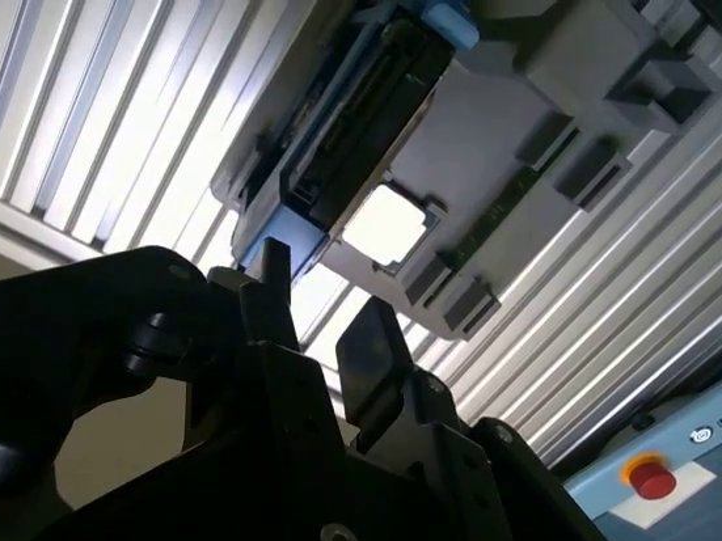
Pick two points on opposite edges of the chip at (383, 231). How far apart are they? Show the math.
Real span ≈ 4.2 cm
Edges: (366, 256), (406, 199)
Span in pixels = √((406 - 366)² + (256 - 199)²) = 70 px
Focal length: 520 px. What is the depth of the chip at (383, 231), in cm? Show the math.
Distance = focal length · real span / span in pixels = 520 · 4.2 / 70 = 31.2 cm
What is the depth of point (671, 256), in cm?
36.1
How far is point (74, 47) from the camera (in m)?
0.282
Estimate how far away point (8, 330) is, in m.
0.075
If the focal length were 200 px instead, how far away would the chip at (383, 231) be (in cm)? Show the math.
Distance = focal length · real span / span in pixels = 200 · 4.2 / 70 = 12.0 cm
